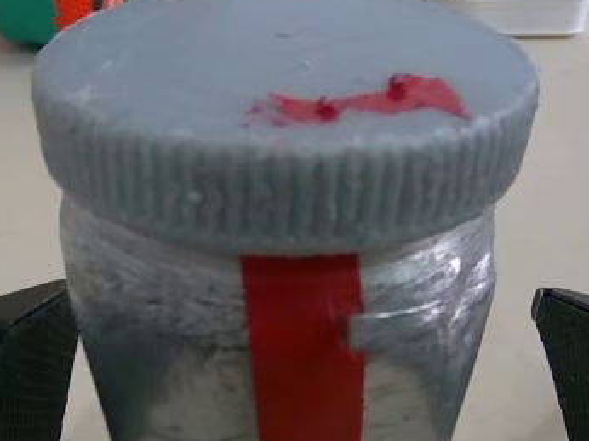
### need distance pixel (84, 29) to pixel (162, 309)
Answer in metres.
roughly 0.032 metres

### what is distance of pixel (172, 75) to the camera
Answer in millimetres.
Estimated at 61 millimetres.

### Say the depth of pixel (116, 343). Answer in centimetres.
About 6.4 centimetres.

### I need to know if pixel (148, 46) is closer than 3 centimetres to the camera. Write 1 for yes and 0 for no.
0

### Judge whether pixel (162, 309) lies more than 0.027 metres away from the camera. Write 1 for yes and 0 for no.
1

